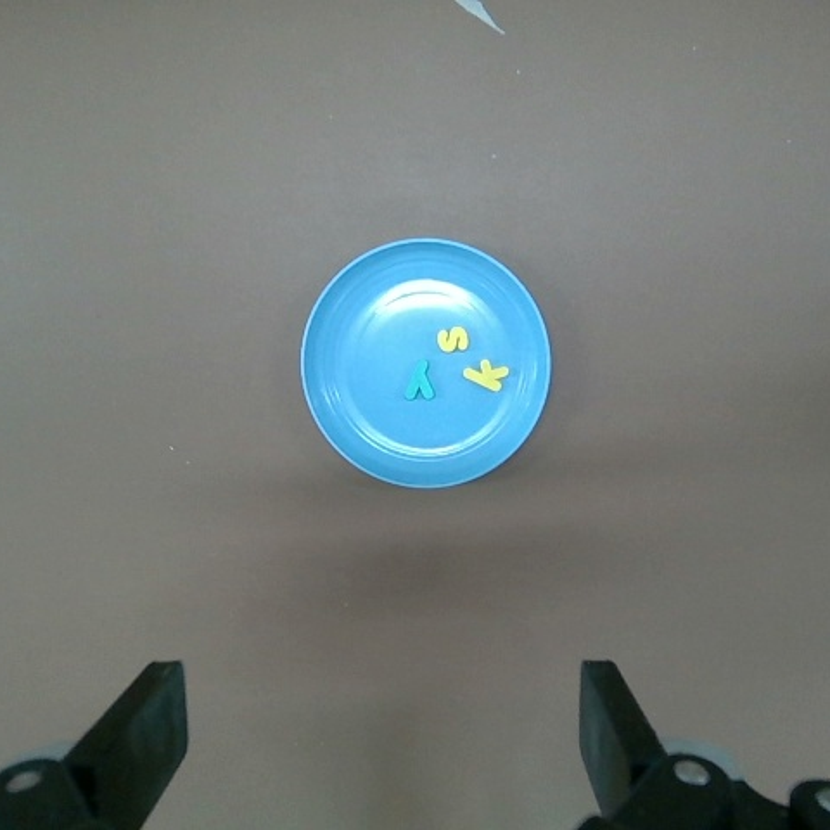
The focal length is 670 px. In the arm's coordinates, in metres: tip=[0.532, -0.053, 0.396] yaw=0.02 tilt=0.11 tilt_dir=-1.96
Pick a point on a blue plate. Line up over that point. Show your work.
Blue plate: pixel (424, 362)
Going straight down, the gripper lands at: (435, 409)
Gap right in the picture ~ -0.008 m
Gap up in the picture ~ 0.038 m
Picture right, in the arm's axes = (cos(yaw), sin(yaw)) = (cos(0.02), sin(0.02)) = (1.000, 0.020)
Picture up, in the arm's axes = (-sin(yaw), cos(yaw)) = (-0.020, 1.000)
Move = gap right * picture right + gap up * picture up = -0.008 * (1.000, 0.020) + 0.038 * (-0.020, 1.000) = (-0.009, 0.038) m
New position = tip + move = (0.532, -0.053) + (-0.009, 0.038) = (0.523, -0.015) m
Distance to move = sqrt((-0.009)**2 + 0.038**2) = 0.039 m
Lined up before the move (within 0.02 m)? 0.039 >= 0.02, so no
